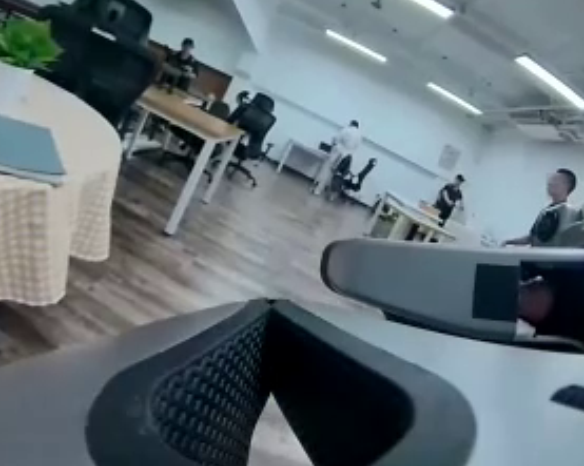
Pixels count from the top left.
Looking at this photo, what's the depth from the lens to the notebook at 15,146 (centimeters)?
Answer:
41.2 centimeters or so.
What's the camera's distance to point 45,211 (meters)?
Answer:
Looks like 0.407 meters.
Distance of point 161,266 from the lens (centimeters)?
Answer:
The camera is 172.1 centimeters from point 161,266.
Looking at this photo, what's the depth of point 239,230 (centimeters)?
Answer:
Its depth is about 278.0 centimeters.
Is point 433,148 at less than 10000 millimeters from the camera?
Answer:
yes
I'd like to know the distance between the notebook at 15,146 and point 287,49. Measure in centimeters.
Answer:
Close to 566.0 centimeters.
